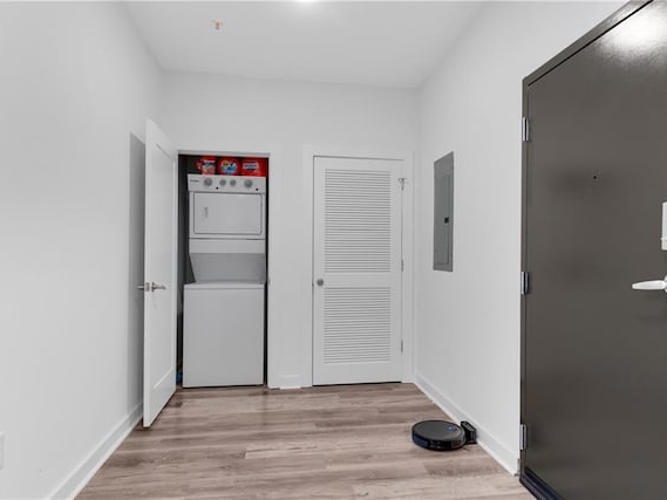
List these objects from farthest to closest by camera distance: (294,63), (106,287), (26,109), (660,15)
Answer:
(294,63)
(106,287)
(26,109)
(660,15)

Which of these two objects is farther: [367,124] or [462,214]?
[367,124]

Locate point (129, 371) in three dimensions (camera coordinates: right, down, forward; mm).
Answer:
(-1295, 776, 2743)

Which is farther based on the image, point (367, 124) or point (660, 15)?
point (367, 124)

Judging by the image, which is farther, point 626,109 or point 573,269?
point 573,269

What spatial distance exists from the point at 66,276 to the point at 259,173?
2.31m

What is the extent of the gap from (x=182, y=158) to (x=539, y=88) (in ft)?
11.2

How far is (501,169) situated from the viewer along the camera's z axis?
7.43 feet

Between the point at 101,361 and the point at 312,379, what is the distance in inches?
69.5

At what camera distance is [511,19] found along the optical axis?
2.19 meters

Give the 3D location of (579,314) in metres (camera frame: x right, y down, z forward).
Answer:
(0.97, 0.25, 1.63)

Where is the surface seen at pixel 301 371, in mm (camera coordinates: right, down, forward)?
(-267, 1040, 3620)

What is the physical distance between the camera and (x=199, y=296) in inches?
141

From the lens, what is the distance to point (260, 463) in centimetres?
227

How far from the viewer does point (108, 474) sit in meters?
2.17

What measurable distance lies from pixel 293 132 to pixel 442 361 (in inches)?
87.3

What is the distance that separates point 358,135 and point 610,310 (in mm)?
2640

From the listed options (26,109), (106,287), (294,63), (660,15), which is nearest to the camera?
(660,15)

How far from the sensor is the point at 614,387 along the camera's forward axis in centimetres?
144

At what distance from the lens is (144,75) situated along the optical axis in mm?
3033

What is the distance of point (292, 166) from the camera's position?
3.62 metres

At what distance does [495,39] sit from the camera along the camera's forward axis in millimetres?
2365

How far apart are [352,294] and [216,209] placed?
1.43 meters
